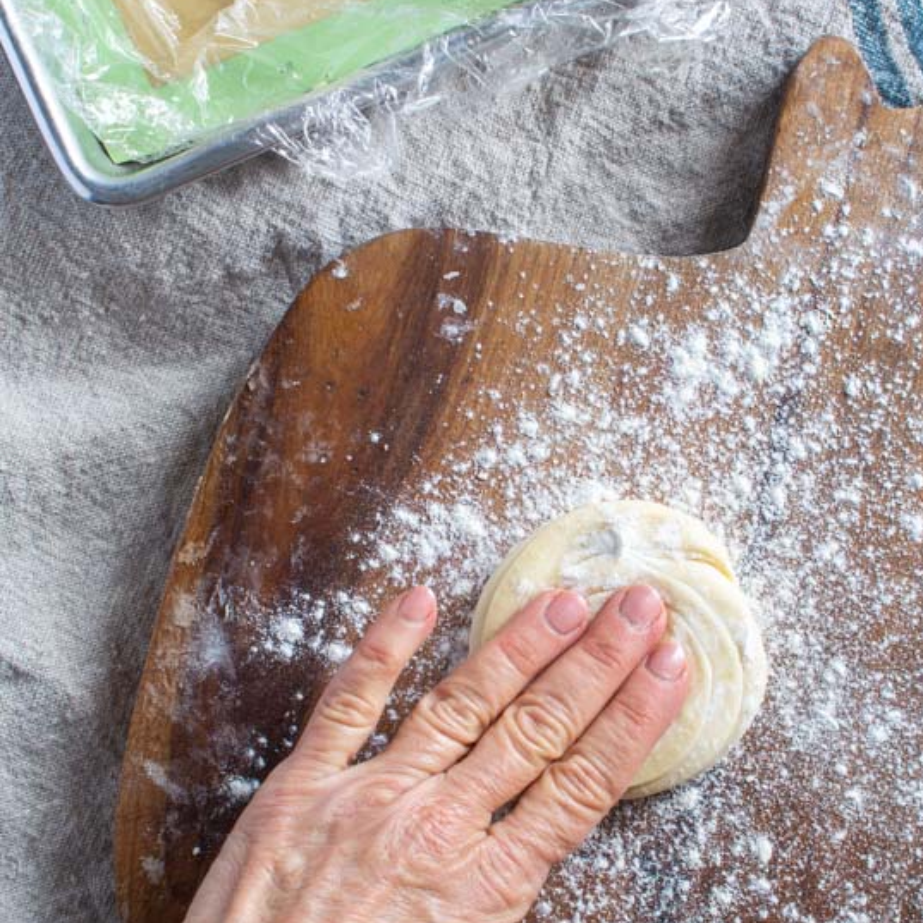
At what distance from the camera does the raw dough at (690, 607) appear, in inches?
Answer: 23.0 in
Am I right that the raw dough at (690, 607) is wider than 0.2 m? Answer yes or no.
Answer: no
